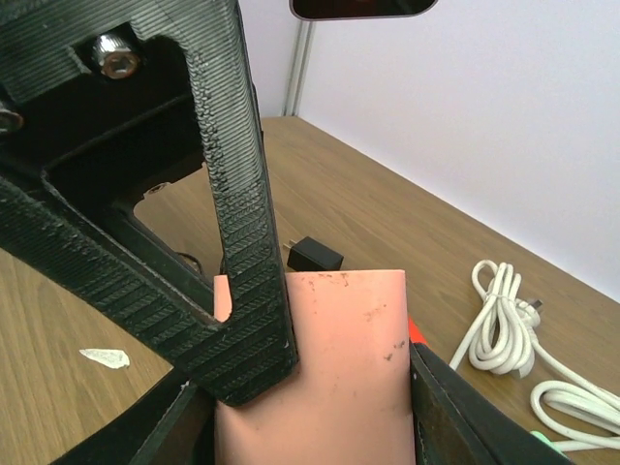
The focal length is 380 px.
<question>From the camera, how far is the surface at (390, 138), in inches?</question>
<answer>~29 inches</answer>
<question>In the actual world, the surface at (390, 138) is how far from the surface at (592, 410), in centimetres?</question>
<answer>~54 centimetres</answer>
